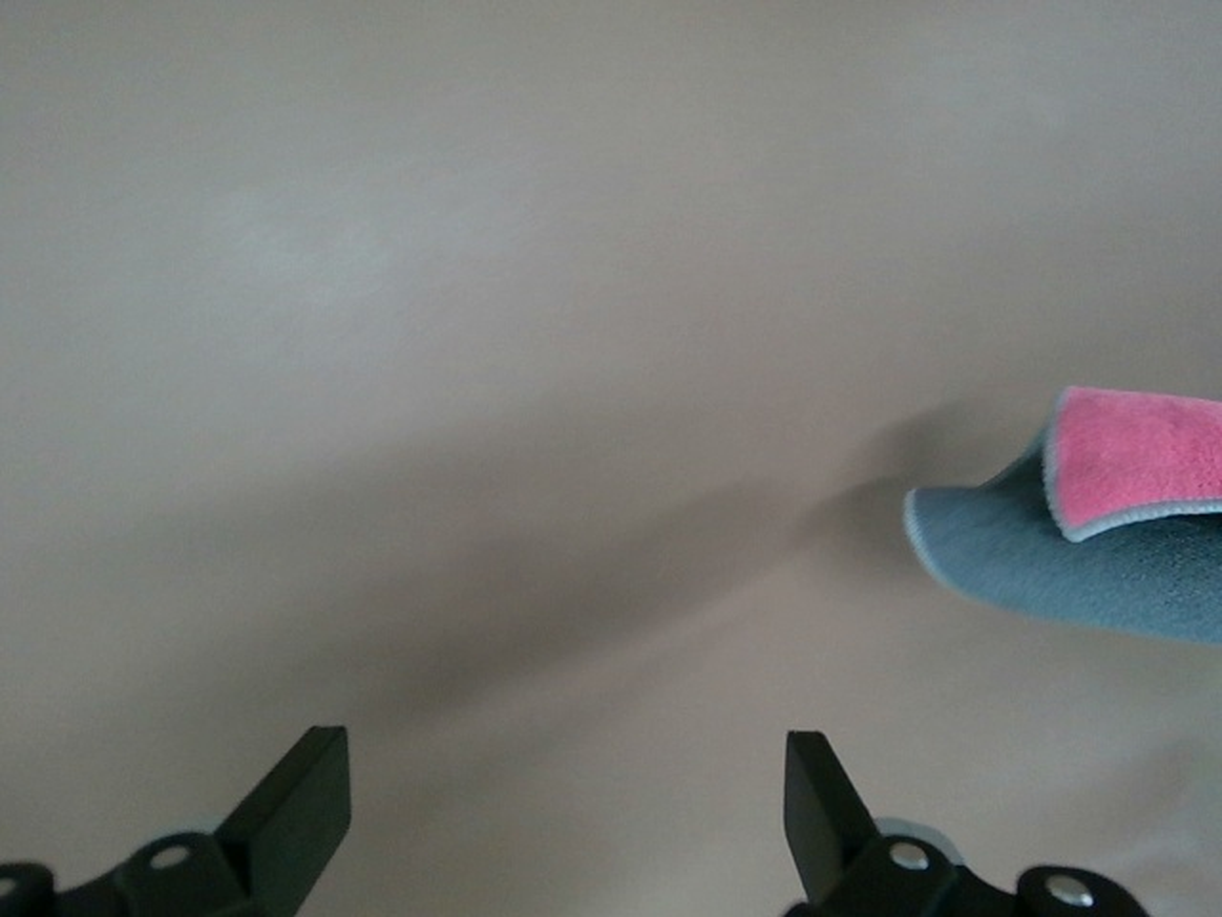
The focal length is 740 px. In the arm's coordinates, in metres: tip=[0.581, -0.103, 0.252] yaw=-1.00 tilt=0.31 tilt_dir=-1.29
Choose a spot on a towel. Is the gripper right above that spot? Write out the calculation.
Towel: at (1117, 520)
Spot straight below the gripper: (463, 506)
Gap right in the image: about 0.261 m
Gap up in the image: about 0.008 m
Image right, in the arm's axes = (cos(yaw), sin(yaw)) = (cos(-1.00), sin(-1.00)) = (0.540, -0.841)
Image up, in the arm's axes = (-sin(yaw), cos(yaw)) = (0.841, 0.540)
Move = gap right * image right + gap up * image up = 0.261 * (0.540, -0.841) + 0.008 * (0.841, 0.540) = (0.148, -0.215) m
New position = tip + move = (0.581, -0.103) + (0.148, -0.215) = (0.729, -0.318) m
Distance to move = sqrt(0.148^2 + (-0.215)^2) = 0.261 m
Lined up (within 0.02 m)? 0.261 >= 0.02, so no
